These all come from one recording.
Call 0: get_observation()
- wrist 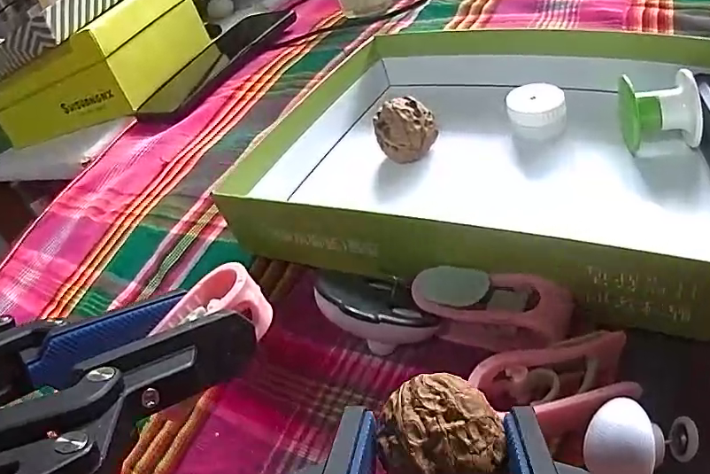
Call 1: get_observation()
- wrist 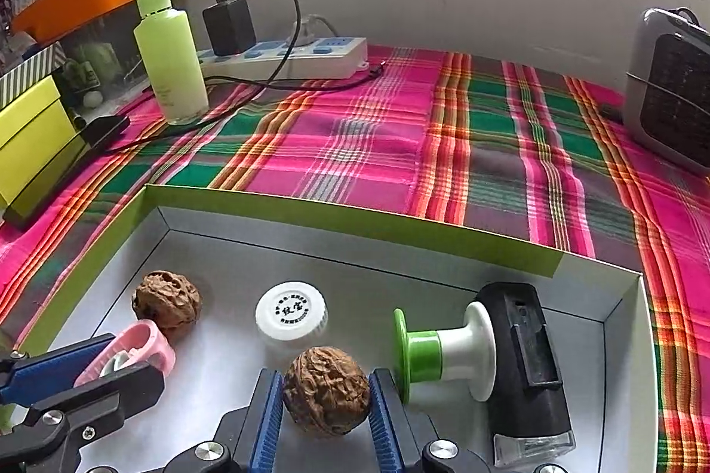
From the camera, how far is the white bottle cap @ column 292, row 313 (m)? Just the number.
0.13
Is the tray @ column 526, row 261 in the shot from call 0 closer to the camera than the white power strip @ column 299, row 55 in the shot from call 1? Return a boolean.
true
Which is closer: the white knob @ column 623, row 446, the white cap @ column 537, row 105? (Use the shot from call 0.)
white knob
